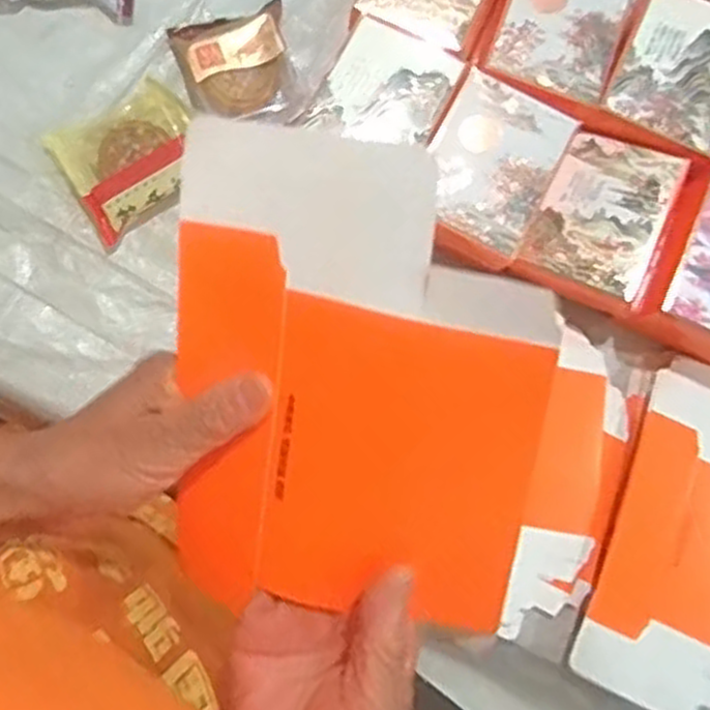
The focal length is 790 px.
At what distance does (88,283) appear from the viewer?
2.212 feet

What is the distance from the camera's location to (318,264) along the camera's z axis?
28.8cm

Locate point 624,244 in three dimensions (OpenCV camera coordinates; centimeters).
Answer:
(21.1, -9.3, 65.7)

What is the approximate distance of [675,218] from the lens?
2.274 ft

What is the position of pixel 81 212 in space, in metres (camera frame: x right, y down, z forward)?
(-0.245, -0.127, 0.674)

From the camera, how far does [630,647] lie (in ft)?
2.313

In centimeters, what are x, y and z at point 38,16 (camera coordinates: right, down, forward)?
(-30.0, -32.1, 68.0)

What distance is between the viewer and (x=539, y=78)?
644 millimetres

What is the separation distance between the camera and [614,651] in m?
0.703

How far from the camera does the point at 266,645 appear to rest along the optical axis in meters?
0.350

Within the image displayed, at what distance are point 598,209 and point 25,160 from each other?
1.642 feet

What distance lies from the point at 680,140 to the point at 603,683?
43.1 centimetres

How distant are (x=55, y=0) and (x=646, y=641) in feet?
2.420

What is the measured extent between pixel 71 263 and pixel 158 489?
0.410 meters

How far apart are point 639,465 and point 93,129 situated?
548 millimetres

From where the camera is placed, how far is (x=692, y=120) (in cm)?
65.4

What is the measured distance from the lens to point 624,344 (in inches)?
29.40
